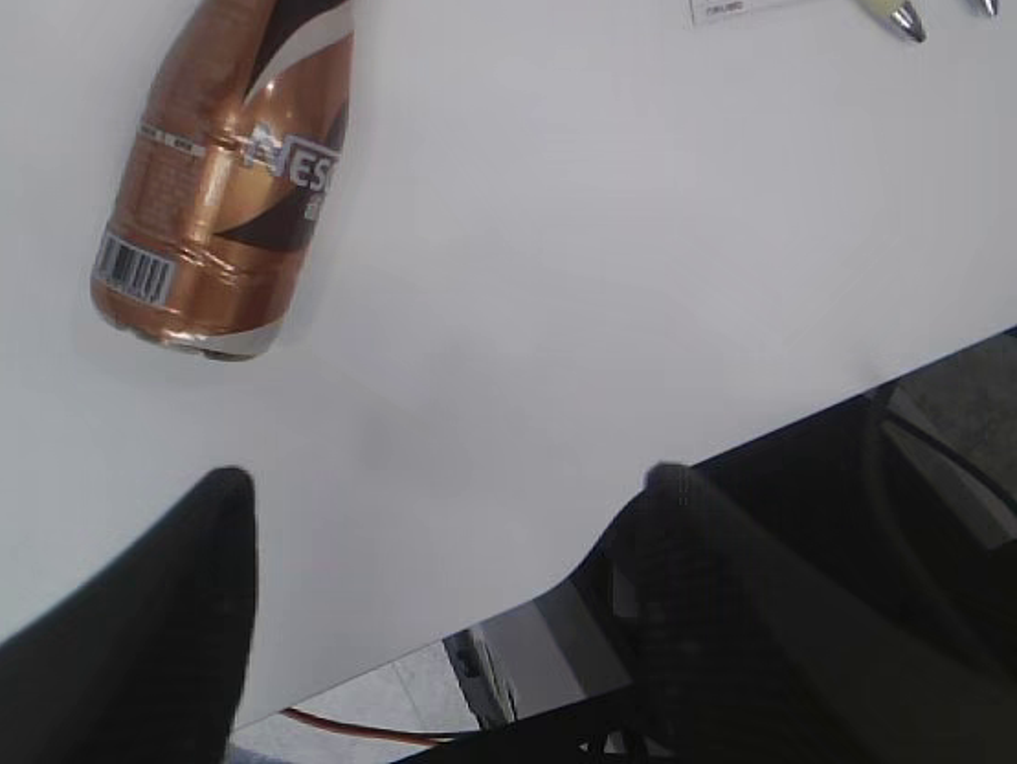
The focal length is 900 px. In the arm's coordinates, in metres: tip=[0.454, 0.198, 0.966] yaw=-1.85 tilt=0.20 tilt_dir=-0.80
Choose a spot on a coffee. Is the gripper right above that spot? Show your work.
Coffee: at (237, 158)
Spot straight below the gripper: (384, 276)
Offset right in the picture ≈ -0.042 m
Offset up in the picture ≈ 0.042 m
Picture right, in the arm's axes = (cos(yaw), sin(yaw)) = (cos(-1.85), sin(-1.85)) = (-0.276, -0.961)
Picture up, in the arm's axes = (-sin(yaw), cos(yaw)) = (0.961, -0.276)
Move = offset right × picture right + offset up × picture up = -0.042 × (-0.276, -0.961) + 0.042 × (0.961, -0.276) = (0.052, 0.029) m
Goal = tip + move = (0.454, 0.198) + (0.052, 0.029) = (0.506, 0.227) m
Distance to move = √(0.052² + 0.029²) = 0.060 m
Lined up (within 0.02 m)? 0.060 ≥ 0.02, so no
